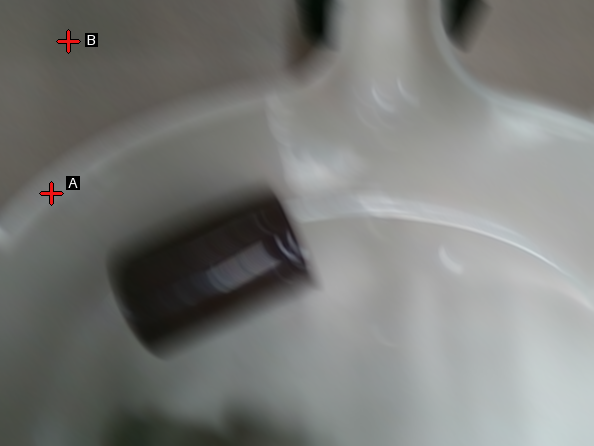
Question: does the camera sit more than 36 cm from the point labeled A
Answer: no

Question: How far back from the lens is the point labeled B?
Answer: Close to 20.6 cm.

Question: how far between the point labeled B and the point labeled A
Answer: The distance is about 8.7 cm.

